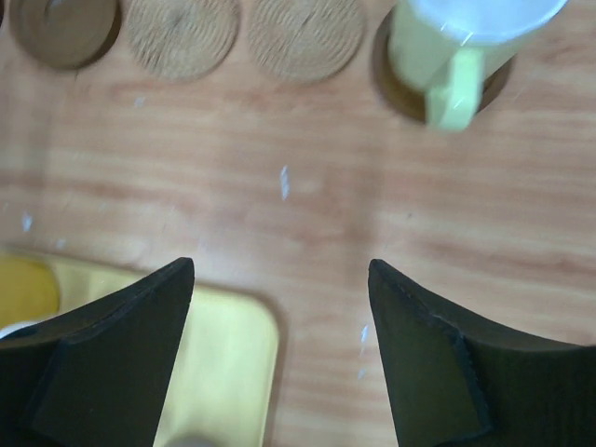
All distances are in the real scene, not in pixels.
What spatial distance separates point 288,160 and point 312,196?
37mm

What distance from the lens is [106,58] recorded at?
1.107 ft

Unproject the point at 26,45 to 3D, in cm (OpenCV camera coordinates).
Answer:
(-25.5, -16.7, 34.0)

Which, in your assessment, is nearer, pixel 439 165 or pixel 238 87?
pixel 439 165

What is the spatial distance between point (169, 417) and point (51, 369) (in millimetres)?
300

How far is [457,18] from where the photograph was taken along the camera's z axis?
18.1 centimetres

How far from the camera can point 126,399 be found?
0.298 feet

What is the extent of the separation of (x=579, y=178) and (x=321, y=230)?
205mm

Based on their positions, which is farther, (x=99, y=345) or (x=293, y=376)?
(x=293, y=376)

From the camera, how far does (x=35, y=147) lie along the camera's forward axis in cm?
34.5

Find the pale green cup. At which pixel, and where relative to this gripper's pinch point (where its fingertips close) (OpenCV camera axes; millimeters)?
(447, 37), offset (85, -114, 35)

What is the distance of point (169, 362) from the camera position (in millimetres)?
121

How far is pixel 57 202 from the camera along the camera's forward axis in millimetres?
340

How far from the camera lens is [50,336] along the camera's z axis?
71mm

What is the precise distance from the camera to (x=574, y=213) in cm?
27.8

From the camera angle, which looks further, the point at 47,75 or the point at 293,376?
the point at 47,75

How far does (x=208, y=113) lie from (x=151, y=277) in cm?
23.6

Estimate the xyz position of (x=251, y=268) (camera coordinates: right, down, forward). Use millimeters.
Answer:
(-38, 41, 313)
